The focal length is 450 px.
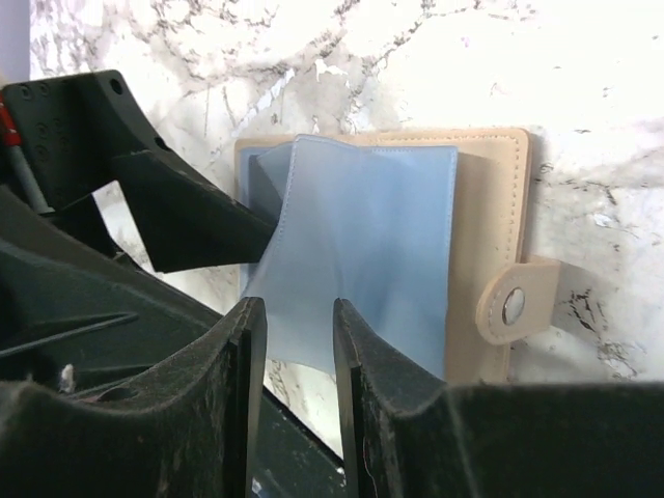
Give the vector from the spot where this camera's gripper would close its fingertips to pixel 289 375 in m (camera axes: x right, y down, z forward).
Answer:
(-0.012, 0.049, 0.096)

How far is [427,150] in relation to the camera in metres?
0.159

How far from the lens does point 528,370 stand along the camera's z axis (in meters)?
0.157

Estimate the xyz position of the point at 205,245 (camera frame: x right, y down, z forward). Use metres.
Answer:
(-0.062, -0.002, 0.217)

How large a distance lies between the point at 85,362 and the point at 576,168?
17.5 cm

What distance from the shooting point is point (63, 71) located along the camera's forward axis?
438mm

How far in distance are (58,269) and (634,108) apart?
17.4 centimetres

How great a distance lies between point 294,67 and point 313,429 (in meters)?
0.184

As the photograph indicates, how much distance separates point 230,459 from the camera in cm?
9.0

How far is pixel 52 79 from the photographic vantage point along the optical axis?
182 mm

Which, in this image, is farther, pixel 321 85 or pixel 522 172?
pixel 321 85

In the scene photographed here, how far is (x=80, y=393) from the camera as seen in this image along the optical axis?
0.483 feet

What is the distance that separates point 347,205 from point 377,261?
2.4cm

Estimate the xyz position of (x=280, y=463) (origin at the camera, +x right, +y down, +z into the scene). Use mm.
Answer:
(-30, 124, 257)

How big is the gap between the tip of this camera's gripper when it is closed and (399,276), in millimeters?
41

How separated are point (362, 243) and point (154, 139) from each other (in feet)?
0.374

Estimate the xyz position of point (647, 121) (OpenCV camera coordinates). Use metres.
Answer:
(0.088, -0.035, 0.128)

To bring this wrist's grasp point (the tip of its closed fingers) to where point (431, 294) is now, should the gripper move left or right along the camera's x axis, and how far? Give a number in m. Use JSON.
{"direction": "right", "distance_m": 0.046}

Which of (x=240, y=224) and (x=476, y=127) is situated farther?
(x=240, y=224)

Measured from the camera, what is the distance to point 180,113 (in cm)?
29.5

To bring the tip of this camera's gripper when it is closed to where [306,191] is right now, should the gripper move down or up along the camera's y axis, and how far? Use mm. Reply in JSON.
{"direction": "up", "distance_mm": 41}

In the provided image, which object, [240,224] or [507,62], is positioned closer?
[507,62]

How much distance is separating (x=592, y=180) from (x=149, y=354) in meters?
0.152

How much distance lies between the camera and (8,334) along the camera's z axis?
14.4 centimetres

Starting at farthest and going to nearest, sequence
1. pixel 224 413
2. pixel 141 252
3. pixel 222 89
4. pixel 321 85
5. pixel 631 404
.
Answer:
pixel 141 252 → pixel 222 89 → pixel 321 85 → pixel 224 413 → pixel 631 404

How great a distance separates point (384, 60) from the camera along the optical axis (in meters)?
0.183

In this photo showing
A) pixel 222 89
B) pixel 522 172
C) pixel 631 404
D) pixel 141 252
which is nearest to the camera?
pixel 631 404
